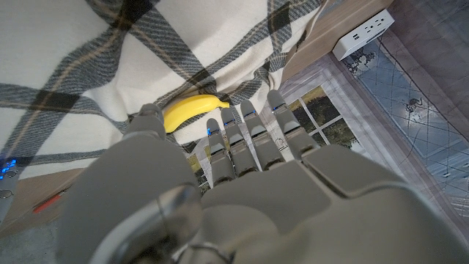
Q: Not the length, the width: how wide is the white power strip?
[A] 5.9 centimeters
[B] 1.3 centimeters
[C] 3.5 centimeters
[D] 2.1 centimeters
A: A
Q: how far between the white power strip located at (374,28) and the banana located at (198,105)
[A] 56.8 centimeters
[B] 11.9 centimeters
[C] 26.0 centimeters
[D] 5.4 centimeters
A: A
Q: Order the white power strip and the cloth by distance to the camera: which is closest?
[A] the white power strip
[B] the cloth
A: B
